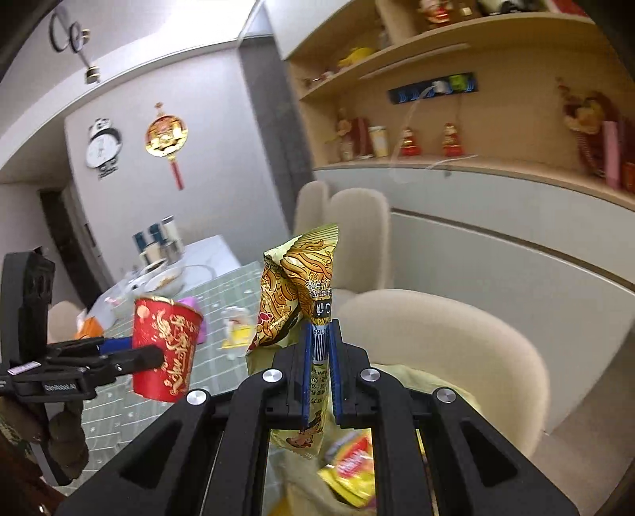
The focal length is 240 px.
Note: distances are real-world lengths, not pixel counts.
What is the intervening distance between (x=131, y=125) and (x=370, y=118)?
1.982 meters

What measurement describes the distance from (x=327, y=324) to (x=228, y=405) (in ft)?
0.199

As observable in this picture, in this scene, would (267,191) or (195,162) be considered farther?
(267,191)

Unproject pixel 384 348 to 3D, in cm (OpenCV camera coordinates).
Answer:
(9.2, 11.4, 32.1)

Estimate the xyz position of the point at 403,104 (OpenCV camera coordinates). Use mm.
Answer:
(420, -795, 959)

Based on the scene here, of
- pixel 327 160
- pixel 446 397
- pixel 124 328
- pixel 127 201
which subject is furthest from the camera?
pixel 127 201

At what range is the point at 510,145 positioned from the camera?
62.4 cm

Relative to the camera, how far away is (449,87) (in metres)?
0.683

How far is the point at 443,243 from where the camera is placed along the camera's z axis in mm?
830

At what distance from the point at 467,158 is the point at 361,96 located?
0.784 meters

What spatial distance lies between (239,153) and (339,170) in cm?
124.6

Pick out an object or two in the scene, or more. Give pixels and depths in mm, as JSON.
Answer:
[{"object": "crinkled yellow foil wrapper", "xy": [298, 286], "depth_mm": 119}]

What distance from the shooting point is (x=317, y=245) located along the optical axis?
0.418ft

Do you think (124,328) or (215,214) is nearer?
(124,328)

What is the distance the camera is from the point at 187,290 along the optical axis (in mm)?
773

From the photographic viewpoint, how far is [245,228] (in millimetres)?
2244

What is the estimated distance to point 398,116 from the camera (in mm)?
1025

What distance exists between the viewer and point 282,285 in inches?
4.91
